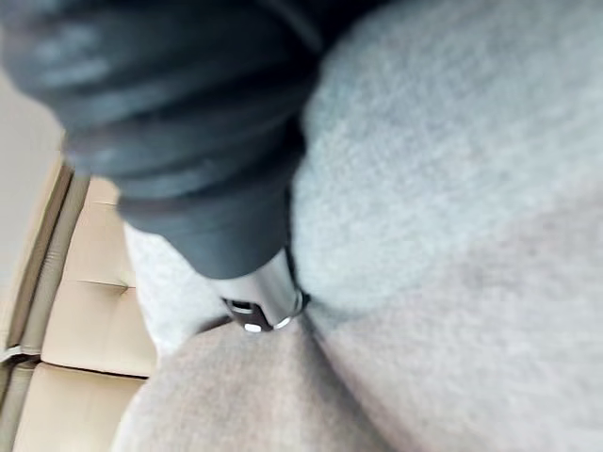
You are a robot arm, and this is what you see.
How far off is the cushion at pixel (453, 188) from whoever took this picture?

57 mm

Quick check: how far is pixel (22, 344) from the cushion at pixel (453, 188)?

1071 mm

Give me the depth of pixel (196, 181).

60 mm

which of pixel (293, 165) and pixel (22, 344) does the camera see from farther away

Pixel (22, 344)

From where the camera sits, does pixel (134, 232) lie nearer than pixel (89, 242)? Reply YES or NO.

YES

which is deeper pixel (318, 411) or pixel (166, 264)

Pixel (166, 264)

